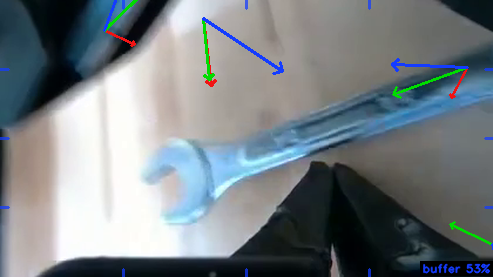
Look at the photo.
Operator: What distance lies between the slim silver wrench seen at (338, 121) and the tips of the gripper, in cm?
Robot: 1.8
